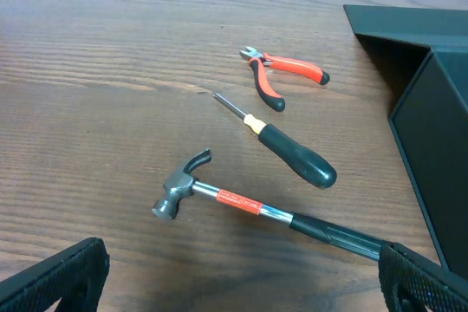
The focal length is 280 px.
- gripper to the pliers: go left or go right?
- Right.
- Need depth of the screwdriver from the camera.
- 23.1 centimeters.
- Say whether the arm needs to shift left or right to align with the screwdriver.
- Right.
- How far ahead along the tool axis is the pliers from the TCP?
- 26.8 centimeters.
- how about the pliers, up or down from the gripper axis in the gripper cam?
- Up.
